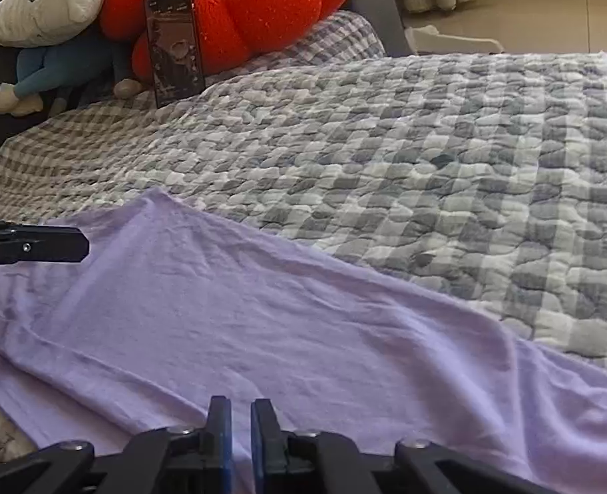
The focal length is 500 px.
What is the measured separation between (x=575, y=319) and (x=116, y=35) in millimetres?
746

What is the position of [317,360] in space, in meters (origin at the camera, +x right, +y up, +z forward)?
(0.006, -0.046, 0.197)

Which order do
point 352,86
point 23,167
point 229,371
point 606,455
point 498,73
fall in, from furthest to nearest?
point 23,167
point 352,86
point 498,73
point 229,371
point 606,455

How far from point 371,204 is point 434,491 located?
0.22 metres

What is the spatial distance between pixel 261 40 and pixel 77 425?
538mm

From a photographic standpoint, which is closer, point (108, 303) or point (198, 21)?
point (108, 303)

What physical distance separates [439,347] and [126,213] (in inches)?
10.19

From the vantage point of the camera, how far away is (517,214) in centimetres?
23.1

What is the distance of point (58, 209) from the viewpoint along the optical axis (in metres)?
0.48

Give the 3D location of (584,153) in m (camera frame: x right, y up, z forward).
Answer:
(0.164, 0.056, 0.251)

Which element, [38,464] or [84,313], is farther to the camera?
[84,313]

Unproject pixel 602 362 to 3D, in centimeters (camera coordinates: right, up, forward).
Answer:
(11.3, -3.9, 15.7)

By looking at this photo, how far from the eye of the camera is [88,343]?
0.26 meters

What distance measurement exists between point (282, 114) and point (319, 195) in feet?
0.55

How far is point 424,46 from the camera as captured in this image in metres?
1.33

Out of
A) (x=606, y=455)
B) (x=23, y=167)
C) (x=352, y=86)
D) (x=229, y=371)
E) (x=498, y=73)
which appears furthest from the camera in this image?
(x=23, y=167)

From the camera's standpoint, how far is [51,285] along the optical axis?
1.052 feet

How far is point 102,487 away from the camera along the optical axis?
6.8 cm

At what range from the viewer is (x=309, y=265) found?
245 millimetres

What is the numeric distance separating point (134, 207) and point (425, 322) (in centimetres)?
24.5

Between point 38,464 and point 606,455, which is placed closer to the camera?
point 38,464

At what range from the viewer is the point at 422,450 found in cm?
8.6

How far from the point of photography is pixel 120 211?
35.3cm
